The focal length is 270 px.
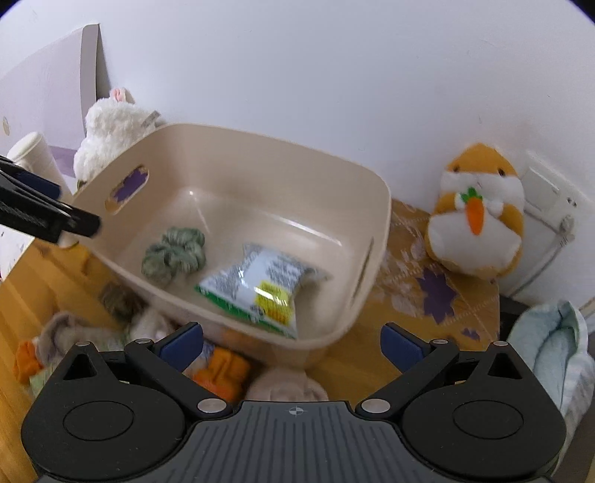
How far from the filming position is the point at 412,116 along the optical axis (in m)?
0.30

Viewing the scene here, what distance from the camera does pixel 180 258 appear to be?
0.28 m

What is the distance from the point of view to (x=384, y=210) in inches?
9.35

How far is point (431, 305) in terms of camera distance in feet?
1.01

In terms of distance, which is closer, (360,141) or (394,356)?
(394,356)

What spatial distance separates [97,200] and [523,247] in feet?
2.05

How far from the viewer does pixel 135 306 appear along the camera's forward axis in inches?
8.92

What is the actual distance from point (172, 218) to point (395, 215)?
0.32 meters

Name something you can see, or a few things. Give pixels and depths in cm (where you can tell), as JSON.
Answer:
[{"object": "beige plastic bin", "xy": [379, 208], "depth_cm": 25.0}, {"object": "white-and-green snack packet", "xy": [260, 284], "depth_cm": 23.9}, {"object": "pale blue cloth", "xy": [558, 353]}, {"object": "white fluffy plush", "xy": [112, 133], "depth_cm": 33.9}, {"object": "orange hamster plush", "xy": [480, 211], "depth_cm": 25.8}, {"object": "green scrunchie", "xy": [173, 254], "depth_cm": 28.1}]

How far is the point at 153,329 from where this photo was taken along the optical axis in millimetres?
211

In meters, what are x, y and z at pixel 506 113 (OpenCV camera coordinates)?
(0.268, -0.190, 0.233)

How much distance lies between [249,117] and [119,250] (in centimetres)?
27.9

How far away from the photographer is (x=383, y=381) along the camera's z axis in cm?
25.5

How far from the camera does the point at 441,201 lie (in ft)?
0.98

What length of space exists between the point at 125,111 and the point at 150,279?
297mm

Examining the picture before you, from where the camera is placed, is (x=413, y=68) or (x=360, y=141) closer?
(x=413, y=68)

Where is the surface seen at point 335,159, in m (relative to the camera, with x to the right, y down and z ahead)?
(0.041, -0.106, 0.266)

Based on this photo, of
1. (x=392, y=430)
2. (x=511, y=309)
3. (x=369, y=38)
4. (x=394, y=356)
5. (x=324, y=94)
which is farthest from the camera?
(x=511, y=309)
